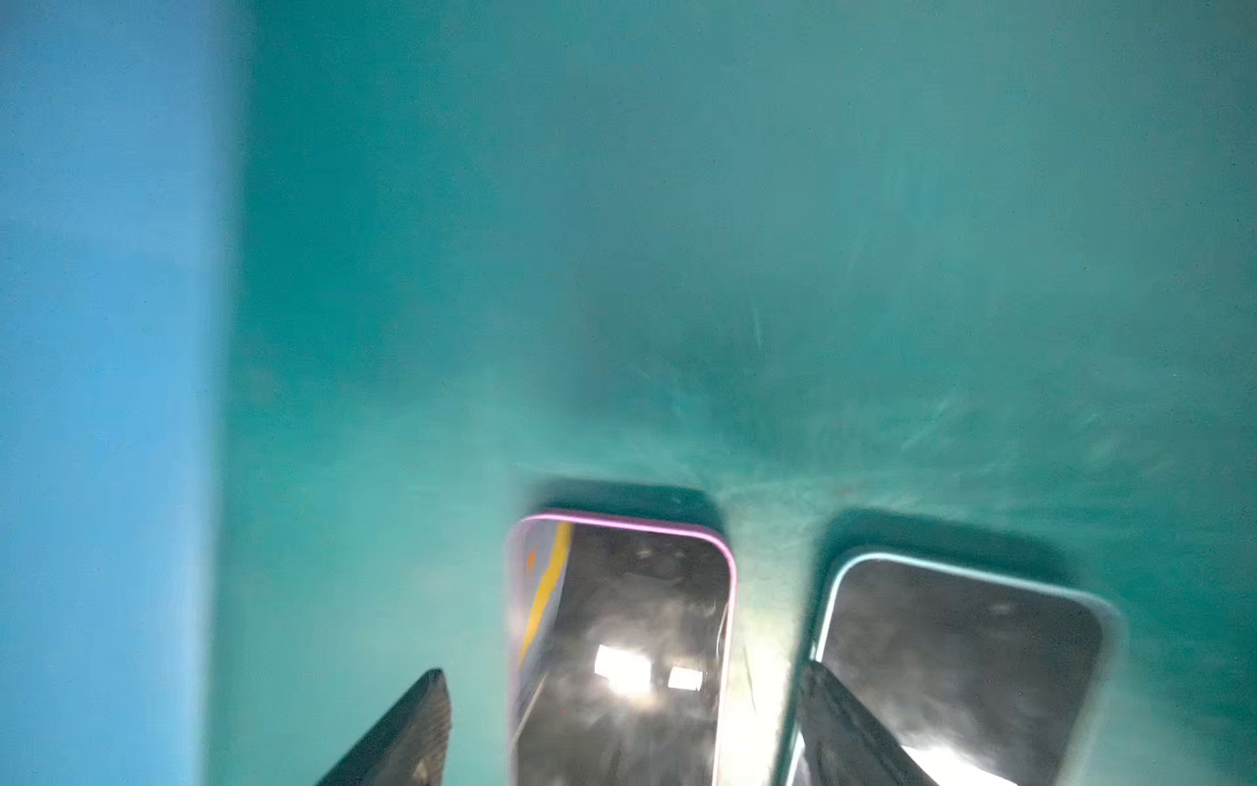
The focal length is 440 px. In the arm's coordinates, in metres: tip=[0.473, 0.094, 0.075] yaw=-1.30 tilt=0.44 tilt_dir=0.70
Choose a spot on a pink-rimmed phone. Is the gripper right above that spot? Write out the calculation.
Pink-rimmed phone: at (619, 647)
Going straight down, the gripper lands at: (645, 587)
Gap right in the picture ≈ -0.009 m
Gap up in the picture ≈ -0.019 m
Picture right, in the arm's axes = (cos(yaw), sin(yaw)) = (cos(-1.30), sin(-1.30)) = (0.267, -0.964)
Picture up, in the arm's axes = (-sin(yaw), cos(yaw)) = (0.964, 0.267)
Move = gap right × picture right + gap up × picture up = -0.009 × (0.267, -0.964) + (-0.019) × (0.964, 0.267) = (-0.021, 0.004) m
Goal = tip + move = (0.473, 0.094) + (-0.021, 0.004) = (0.452, 0.098) m
Length of the move = √((-0.021)² + 0.004²) = 0.021 m
Lined up (within 0.02 m)? 0.021 ≥ 0.02, so no
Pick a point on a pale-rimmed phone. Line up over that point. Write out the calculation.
Pale-rimmed phone: at (953, 654)
Going straight down, the gripper lands at: (645, 587)
Gap right in the picture ≈ 0.091 m
Gap up in the picture ≈ -0.012 m
Picture right, in the arm's axes = (cos(yaw), sin(yaw)) = (cos(-1.30), sin(-1.30)) = (0.267, -0.964)
Picture up, in the arm's axes = (-sin(yaw), cos(yaw)) = (0.964, 0.267)
Move = gap right × picture right + gap up × picture up = 0.091 × (0.267, -0.964) + (-0.012) × (0.964, 0.267) = (0.013, -0.091) m
Goal = tip + move = (0.473, 0.094) + (0.013, -0.091) = (0.486, 0.003) m
Length of the move = √(0.013² + (-0.091)²) = 0.092 m
Lined up already (within 0.02 m)? 0.092 ≥ 0.02, so no
